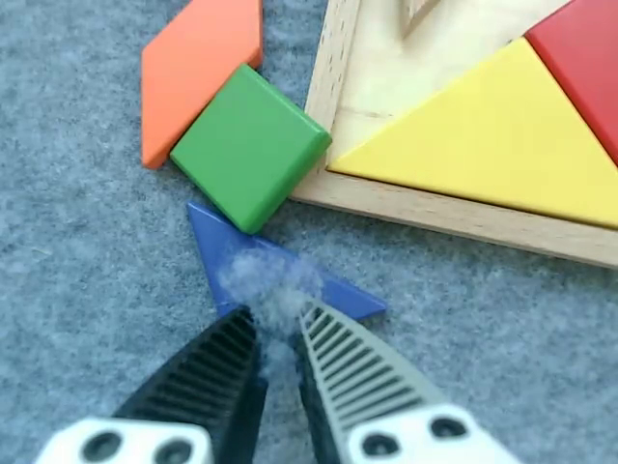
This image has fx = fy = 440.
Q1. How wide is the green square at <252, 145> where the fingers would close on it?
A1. 3 centimetres

